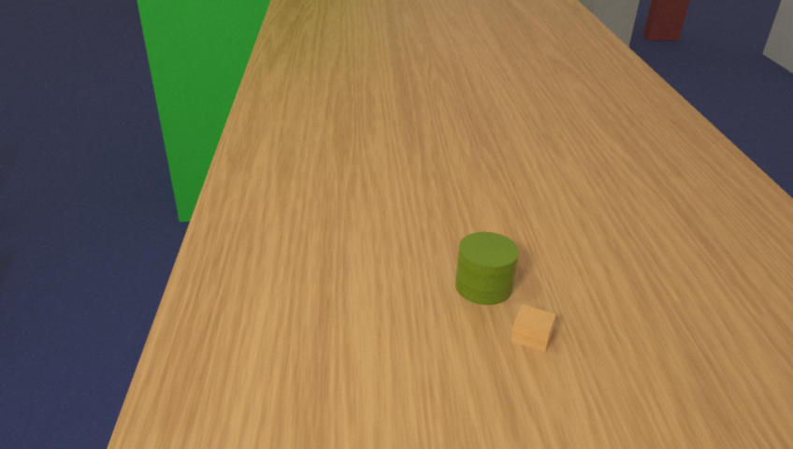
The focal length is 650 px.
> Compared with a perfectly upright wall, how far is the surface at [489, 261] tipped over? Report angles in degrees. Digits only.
89
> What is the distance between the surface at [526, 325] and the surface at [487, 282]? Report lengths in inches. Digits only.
1.7
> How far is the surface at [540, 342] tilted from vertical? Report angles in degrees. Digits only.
0
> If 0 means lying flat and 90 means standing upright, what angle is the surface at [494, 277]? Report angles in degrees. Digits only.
90
